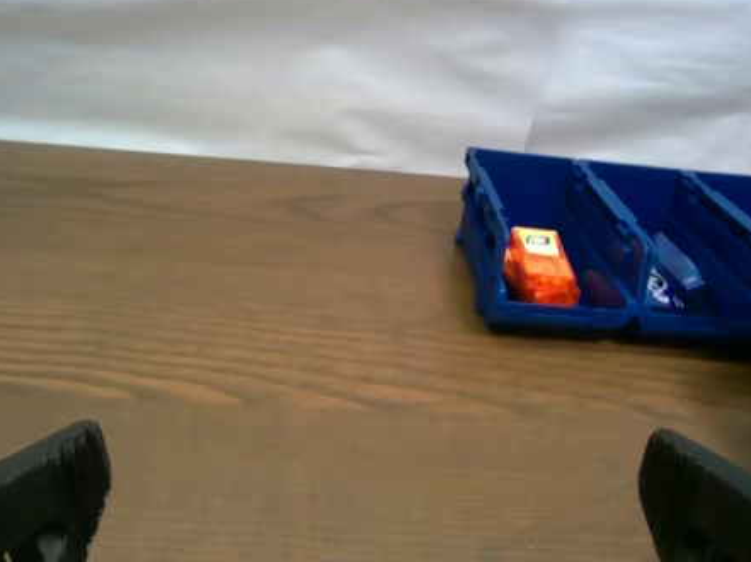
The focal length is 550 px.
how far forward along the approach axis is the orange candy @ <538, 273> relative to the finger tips 11.0in
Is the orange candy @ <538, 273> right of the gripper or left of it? right
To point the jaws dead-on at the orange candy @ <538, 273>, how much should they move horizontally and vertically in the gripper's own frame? 4.2in to the right, 4.3in down
